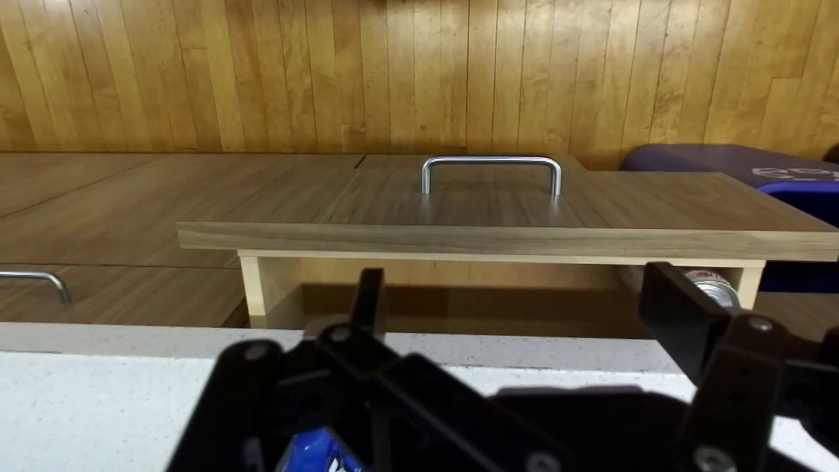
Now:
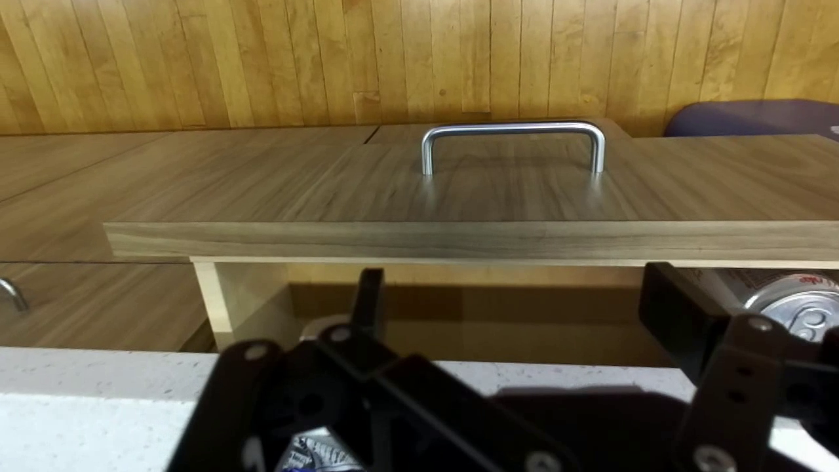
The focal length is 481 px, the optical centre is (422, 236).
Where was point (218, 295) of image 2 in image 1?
[257, 283]
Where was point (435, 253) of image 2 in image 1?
[435, 249]
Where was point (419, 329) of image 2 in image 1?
[411, 323]
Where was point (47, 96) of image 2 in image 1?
[43, 116]
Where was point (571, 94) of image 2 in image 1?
[538, 132]
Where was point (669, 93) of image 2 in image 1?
[623, 135]
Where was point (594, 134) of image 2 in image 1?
[553, 166]
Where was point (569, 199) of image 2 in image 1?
[534, 213]
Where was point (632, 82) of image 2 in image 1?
[591, 125]
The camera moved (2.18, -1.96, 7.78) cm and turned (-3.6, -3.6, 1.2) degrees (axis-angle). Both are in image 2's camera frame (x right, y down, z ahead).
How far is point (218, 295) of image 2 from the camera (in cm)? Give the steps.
In image 1: (257, 283)
Lens distortion: small
Corrected for the turn = (257, 283) rotated by (3.6, 3.6, -1.2) degrees = (291, 255)
Shift in x = 291 − 218 = 73 px
Pixels from centre = 291 − 422 = -131 px
Depth = (focal length × move right − pixels from centre × move ahead) / shift = (481 × 2.18 − (-131) × 7.78) / 73 = (1048.58 − (-1019.18)) / 73 = 2067.76 / 73 = 28.3 cm
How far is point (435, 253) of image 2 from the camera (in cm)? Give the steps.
In image 1: (435, 249)
Lens distortion: small
Corrected for the turn = (435, 249) rotated by (3.6, 3.6, -1.2) degrees = (465, 218)
Shift in y = 218 − 253 = -35 px
Pixels from centre = 218 − 236 = -18 px
Depth = (focal length × move down − pixels from centre × move ahead) / shift = (481 × (-1.96) − (-18) × 7.78) / (-35) = (-942.76 − (-140.04)) / (-35) = -802.72 / (-35) = 22.9 cm
